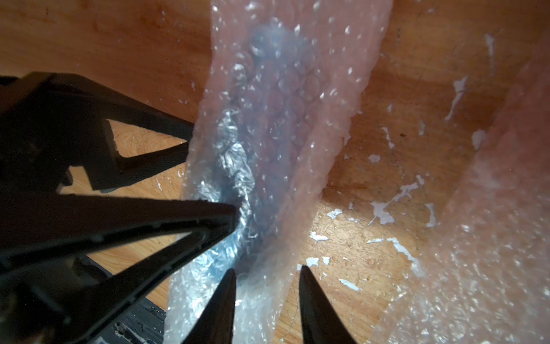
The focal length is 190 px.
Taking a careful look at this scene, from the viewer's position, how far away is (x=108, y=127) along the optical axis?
112mm

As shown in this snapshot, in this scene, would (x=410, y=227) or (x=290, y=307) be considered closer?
(x=410, y=227)

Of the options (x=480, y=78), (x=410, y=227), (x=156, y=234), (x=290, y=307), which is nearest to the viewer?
(x=156, y=234)

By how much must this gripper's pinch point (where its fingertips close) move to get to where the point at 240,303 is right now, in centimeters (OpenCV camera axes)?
(-1.8, 2.5, 2.1)

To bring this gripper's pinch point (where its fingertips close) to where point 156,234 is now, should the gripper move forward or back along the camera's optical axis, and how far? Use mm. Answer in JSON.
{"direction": "back", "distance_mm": 23}

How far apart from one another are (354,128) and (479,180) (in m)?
0.072

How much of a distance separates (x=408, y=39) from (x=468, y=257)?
12.5cm

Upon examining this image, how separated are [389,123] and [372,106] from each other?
0.014 meters

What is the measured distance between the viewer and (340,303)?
0.148 m

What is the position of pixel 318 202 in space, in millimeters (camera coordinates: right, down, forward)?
(35, 23, 137)

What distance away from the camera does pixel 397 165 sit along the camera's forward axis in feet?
0.393

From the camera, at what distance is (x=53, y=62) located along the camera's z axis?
0.679 ft

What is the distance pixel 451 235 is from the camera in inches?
4.59

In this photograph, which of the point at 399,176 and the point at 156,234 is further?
the point at 399,176

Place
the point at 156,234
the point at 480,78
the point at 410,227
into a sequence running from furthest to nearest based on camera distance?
1. the point at 410,227
2. the point at 480,78
3. the point at 156,234

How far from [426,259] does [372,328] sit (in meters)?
0.065

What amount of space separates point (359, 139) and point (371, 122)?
12 mm

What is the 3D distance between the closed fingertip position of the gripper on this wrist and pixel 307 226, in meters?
0.051

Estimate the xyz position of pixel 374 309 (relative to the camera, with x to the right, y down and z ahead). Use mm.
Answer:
(77, 96, 140)

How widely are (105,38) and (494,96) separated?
0.291m

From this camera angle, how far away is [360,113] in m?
0.121

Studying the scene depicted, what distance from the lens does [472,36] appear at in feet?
0.325

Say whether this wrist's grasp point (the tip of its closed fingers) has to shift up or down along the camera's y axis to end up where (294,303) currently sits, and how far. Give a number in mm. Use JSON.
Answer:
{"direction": "down", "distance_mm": 56}

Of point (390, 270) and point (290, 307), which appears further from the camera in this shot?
point (290, 307)

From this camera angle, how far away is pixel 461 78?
103 mm

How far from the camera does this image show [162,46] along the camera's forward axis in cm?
16.0

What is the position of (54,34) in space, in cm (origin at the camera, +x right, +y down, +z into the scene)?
(-22.2, -12.9, 19.9)
